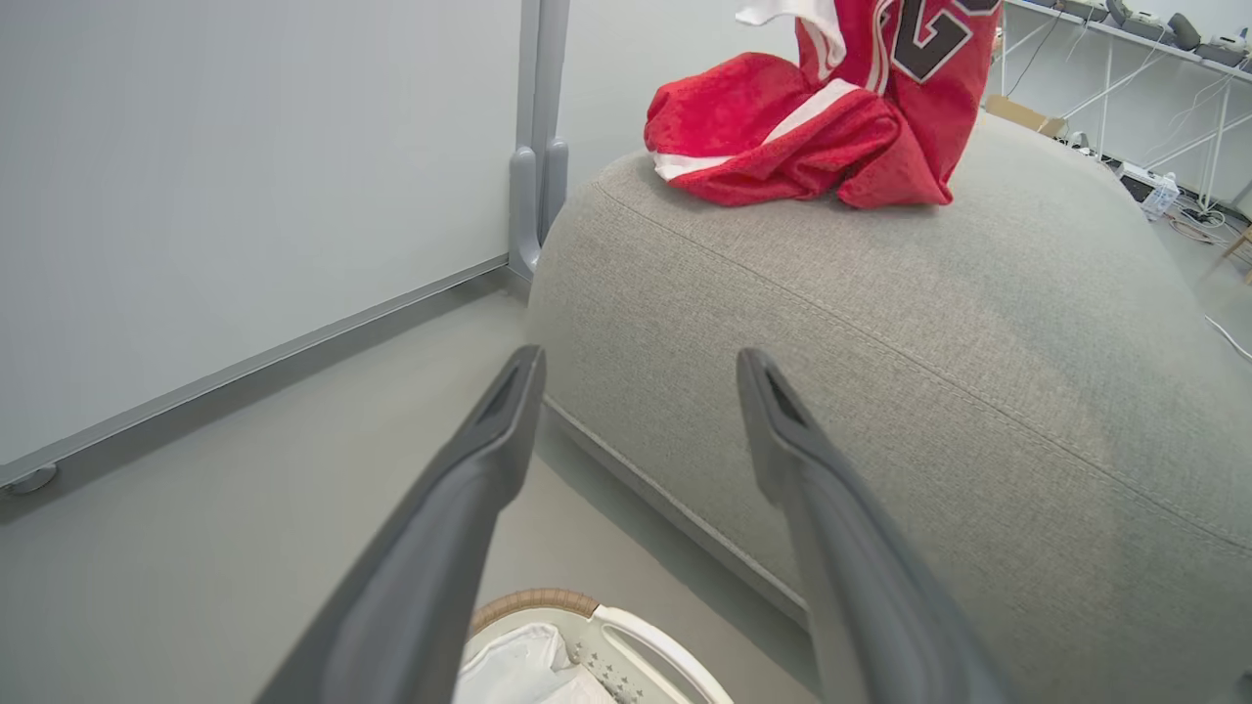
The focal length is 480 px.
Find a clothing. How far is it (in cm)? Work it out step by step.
Location: (767, 130)
Opposite edges: (651, 104), (977, 104)
Size in pixels = 977 - 651 = 326 px
True size: about 23.0 cm
Distance from the camera = focal length * true size / size in pixels = 480 * 23.0 / 326 = 33.9 cm
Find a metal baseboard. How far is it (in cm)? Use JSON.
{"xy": [123, 421], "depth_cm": 41.9}
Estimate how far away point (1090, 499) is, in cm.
24.4
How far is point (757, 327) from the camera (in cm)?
31.6
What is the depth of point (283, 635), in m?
0.375
